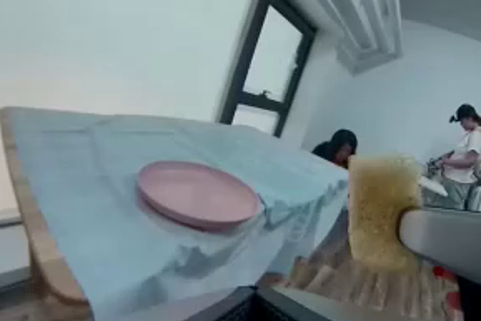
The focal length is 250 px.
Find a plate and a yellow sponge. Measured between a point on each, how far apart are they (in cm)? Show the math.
Plate: pixel (200, 197), depth ≈ 50.6 cm
Yellow sponge: pixel (385, 190), depth ≈ 12.9 cm
Offset across the image ≈ 19.1 cm
Depth offset = 50.6 - 12.9 = 37.7 cm
Distance = sqrt(offset across the image^2 + depth offset^2) = sqrt(19.1^2 + 37.7^2) = 42.3 cm
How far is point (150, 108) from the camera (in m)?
1.417
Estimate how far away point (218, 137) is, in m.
1.075
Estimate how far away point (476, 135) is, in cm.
175.5
